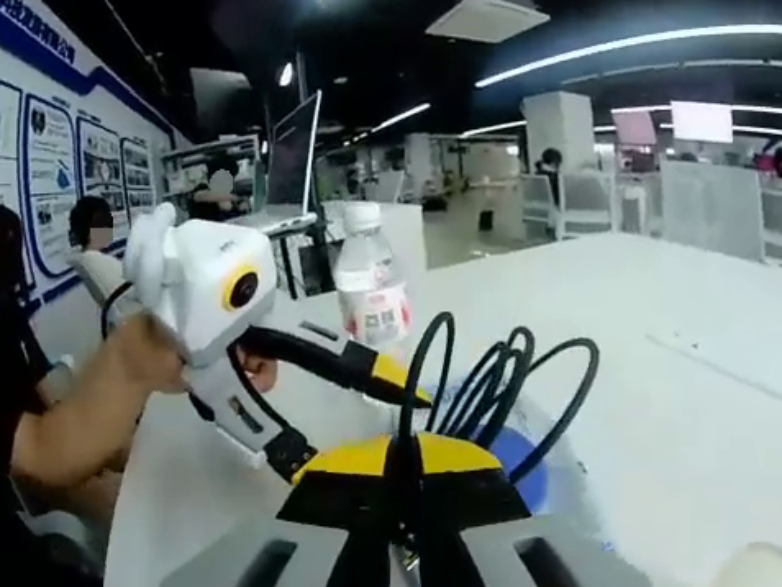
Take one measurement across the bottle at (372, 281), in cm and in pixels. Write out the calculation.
Real span: about 5.4 cm
Edges: (336, 289), (400, 275)
Apparent span = sqrt((400 - 336)^2 + (289 - 275)^2) = 66 px
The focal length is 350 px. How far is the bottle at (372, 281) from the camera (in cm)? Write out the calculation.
Distance = focal length * real span / apparent span = 350 * 5.4 / 66 = 28.6 cm
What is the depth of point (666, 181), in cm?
98.4
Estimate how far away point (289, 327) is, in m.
0.218
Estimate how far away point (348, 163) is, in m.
5.092
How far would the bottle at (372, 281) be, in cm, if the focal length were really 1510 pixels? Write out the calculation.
Distance = focal length * real span / apparent span = 1510 * 5.4 / 66 = 123.5 cm
